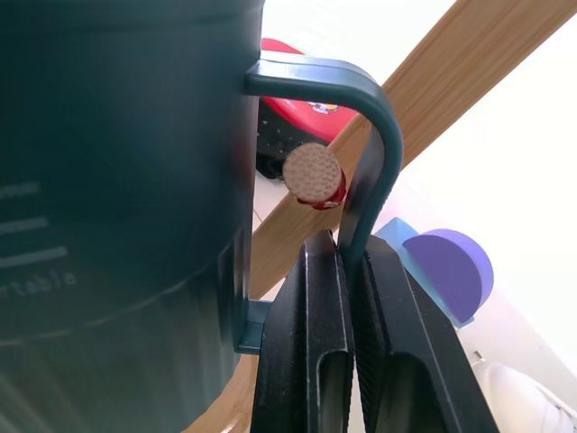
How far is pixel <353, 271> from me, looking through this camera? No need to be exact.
Roughly 8 centimeters.

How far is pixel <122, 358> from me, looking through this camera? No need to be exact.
Roughly 8 centimeters.

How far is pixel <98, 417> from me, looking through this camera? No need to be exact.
Roughly 8 centimeters.

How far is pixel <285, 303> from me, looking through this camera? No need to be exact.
Roughly 7 centimeters.

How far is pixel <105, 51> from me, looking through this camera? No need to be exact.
Roughly 5 centimeters.

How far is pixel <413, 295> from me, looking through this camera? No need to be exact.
Roughly 7 centimeters.

